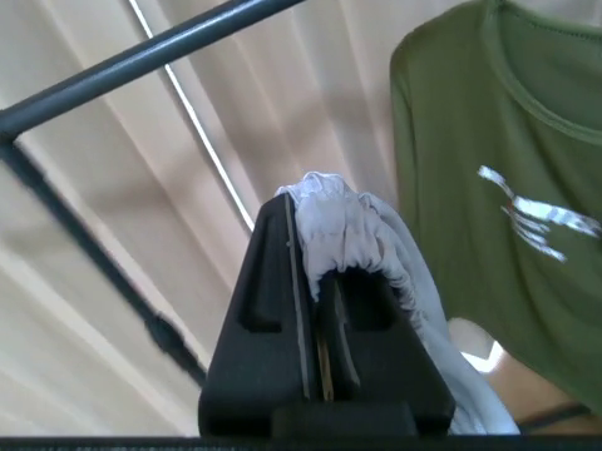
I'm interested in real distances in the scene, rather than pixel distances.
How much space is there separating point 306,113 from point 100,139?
0.869 feet

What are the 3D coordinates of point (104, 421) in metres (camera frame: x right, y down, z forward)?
(-0.464, 0.465, 0.925)

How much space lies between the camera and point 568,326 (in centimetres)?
54.2

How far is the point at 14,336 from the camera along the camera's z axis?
0.700 m

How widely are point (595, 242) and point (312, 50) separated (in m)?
0.366

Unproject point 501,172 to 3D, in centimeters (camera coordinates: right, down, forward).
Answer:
(21.9, -5.9, 46.5)

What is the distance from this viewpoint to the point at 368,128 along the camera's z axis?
0.570 meters

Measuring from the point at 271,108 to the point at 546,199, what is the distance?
1.063 feet

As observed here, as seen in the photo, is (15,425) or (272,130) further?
(15,425)

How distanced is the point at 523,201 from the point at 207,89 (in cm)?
38.0

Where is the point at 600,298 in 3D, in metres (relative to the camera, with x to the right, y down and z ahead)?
(0.335, 0.083, 0.480)

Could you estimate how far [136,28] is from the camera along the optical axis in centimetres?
42.3

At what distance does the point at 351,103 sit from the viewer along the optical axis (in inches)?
21.30

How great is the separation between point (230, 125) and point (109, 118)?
0.147 metres

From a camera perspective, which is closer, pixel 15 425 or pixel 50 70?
pixel 50 70

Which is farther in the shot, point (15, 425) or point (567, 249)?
point (15, 425)

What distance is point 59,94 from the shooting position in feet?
0.953

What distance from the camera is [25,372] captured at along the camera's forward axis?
0.766m

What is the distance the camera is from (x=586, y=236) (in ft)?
1.423

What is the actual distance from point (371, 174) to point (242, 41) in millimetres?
272

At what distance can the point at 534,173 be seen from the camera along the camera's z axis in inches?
16.94
